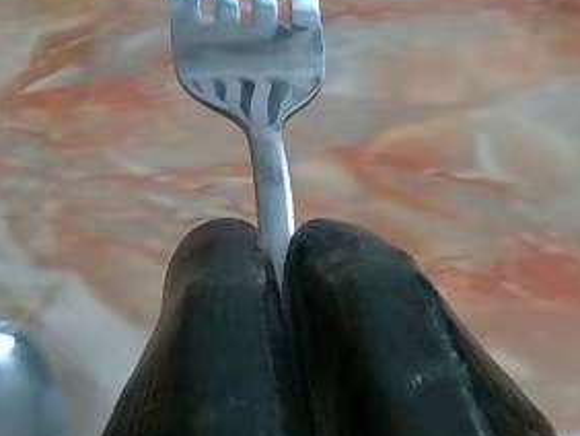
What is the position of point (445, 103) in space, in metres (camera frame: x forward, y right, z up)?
(0.309, 0.056, 0.042)

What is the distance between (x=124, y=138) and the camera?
0.274 m

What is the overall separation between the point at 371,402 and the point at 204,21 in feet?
0.292

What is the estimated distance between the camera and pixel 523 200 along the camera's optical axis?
0.263 metres

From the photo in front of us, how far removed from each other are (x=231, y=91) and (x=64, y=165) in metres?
0.146

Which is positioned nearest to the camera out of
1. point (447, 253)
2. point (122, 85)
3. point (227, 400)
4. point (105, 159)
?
point (227, 400)

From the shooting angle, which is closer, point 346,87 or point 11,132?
point 11,132

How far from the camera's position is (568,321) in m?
0.222

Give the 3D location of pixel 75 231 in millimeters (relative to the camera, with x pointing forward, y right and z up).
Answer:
(232, -62, -4)

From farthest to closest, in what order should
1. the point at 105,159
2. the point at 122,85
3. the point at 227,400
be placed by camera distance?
the point at 122,85, the point at 105,159, the point at 227,400

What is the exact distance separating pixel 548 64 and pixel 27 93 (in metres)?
0.206

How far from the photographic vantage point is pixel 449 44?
0.351m

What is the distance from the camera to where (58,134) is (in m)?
0.272

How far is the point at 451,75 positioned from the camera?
0.328 meters

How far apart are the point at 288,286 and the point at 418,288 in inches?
0.77

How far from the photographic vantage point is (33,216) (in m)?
0.236

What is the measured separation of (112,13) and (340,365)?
309mm

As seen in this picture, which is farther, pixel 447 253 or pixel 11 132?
pixel 11 132

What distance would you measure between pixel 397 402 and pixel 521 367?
0.494 feet

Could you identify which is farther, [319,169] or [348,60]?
[348,60]

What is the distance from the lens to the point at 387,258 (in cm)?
8.2

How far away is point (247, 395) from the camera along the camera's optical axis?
6.4cm

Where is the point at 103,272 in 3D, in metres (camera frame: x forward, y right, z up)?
(0.219, -0.050, -0.015)
